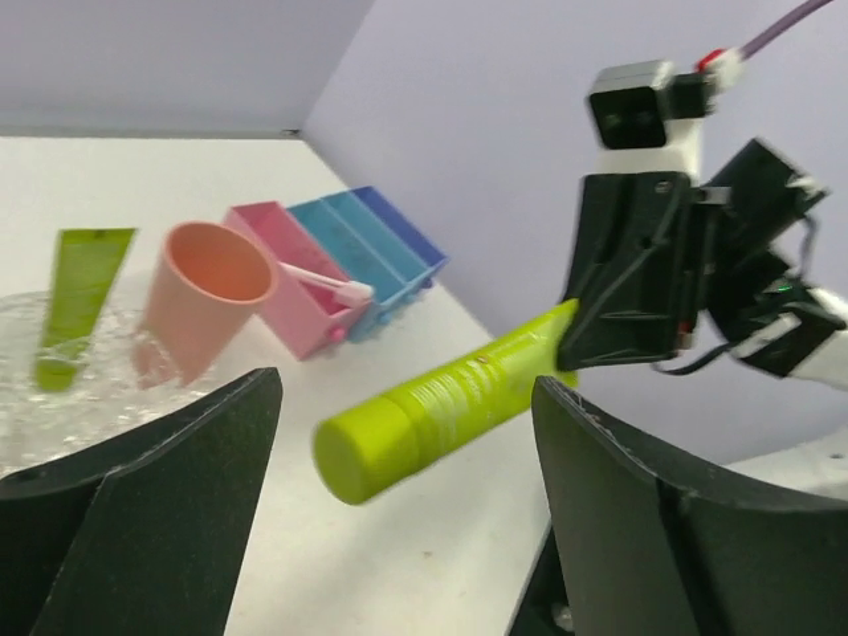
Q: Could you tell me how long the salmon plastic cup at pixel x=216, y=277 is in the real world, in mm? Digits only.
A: 141
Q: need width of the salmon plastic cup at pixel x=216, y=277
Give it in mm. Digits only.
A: 72
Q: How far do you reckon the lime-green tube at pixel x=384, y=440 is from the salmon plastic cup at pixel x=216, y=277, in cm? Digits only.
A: 34.3
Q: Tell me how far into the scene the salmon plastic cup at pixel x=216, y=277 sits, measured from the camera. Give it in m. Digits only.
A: 0.449
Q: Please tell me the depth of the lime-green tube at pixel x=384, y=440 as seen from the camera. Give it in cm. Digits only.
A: 15.8
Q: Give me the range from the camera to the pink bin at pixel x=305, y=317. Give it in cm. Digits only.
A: 54.2
